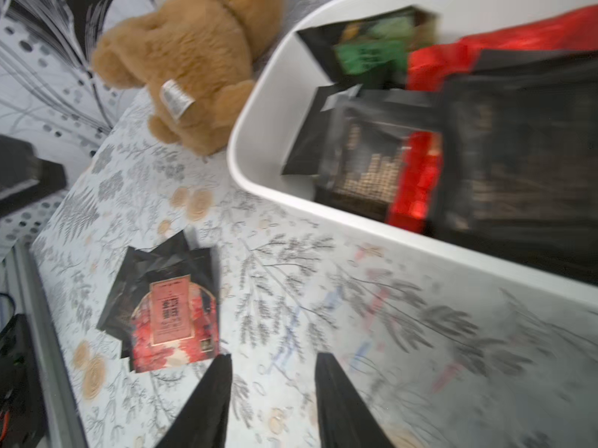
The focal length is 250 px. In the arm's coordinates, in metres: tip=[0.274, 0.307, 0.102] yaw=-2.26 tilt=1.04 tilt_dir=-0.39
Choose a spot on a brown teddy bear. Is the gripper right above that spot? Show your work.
Brown teddy bear: pixel (185, 50)
Spot straight below the gripper: (335, 370)
Offset right in the image ≈ -0.074 m
Offset up in the image ≈ 0.220 m
Image right, in the arm's axes = (cos(yaw), sin(yaw)) = (cos(-2.26), sin(-2.26)) = (-0.636, -0.772)
Image up, in the arm's axes = (-sin(yaw), cos(yaw)) = (0.772, -0.636)
Move = offset right · image right + offset up · image up = -0.074 · (-0.636, -0.772) + 0.220 · (0.772, -0.636) = (0.217, -0.083) m
Target = tip + move = (0.274, 0.307) + (0.217, -0.083) = (0.491, 0.224) m
Length of the move = √(0.217² + (-0.083)²) = 0.232 m
Lined up (within 0.02 m)? 0.232 ≥ 0.02, so no
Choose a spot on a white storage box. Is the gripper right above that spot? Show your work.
White storage box: pixel (273, 115)
Spot straight below the gripper: (335, 370)
Offset right in the image ≈ -0.021 m
Offset up in the image ≈ 0.180 m
Image right, in the arm's axes = (cos(yaw), sin(yaw)) = (cos(-2.26), sin(-2.26)) = (-0.636, -0.772)
Image up, in the arm's axes = (-sin(yaw), cos(yaw)) = (0.772, -0.636)
Move = offset right · image right + offset up · image up = -0.021 · (-0.636, -0.772) + 0.180 · (0.772, -0.636) = (0.152, -0.098) m
Target = tip + move = (0.274, 0.307) + (0.152, -0.098) = (0.426, 0.209) m
Length of the move = √(0.152² + (-0.098)²) = 0.181 m
Lined up (within 0.02 m)? 0.181 ≥ 0.02, so no
